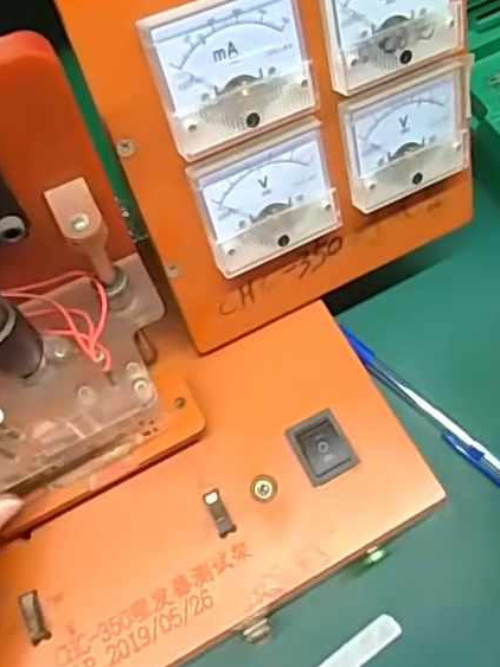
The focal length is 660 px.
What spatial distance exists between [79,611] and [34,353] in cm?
12.5

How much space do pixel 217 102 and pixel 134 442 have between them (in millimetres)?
163

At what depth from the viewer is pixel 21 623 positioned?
0.311 metres

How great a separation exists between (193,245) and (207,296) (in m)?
0.030

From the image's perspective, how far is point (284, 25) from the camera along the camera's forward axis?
0.263 meters

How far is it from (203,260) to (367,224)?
0.091 meters

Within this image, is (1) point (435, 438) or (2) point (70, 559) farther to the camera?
(1) point (435, 438)

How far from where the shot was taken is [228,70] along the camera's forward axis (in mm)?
265

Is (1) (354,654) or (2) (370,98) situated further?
(1) (354,654)

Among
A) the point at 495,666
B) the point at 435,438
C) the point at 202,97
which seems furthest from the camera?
the point at 435,438

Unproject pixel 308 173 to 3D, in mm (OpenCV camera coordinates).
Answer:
(28, -77, 309)

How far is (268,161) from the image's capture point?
297 mm

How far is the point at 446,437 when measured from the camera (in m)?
0.387

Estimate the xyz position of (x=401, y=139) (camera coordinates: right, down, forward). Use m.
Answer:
(0.075, -0.097, 0.319)

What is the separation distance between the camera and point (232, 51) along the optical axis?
261mm

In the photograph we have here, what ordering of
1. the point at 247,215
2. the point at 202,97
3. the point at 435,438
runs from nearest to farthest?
1. the point at 202,97
2. the point at 247,215
3. the point at 435,438

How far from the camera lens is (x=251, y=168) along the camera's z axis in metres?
0.296

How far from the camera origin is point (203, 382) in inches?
13.74

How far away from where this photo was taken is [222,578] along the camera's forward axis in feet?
1.037

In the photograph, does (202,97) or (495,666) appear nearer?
(202,97)

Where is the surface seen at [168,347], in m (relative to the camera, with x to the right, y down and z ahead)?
(-0.044, 0.007, 0.367)

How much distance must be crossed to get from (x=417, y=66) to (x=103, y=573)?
0.276 m
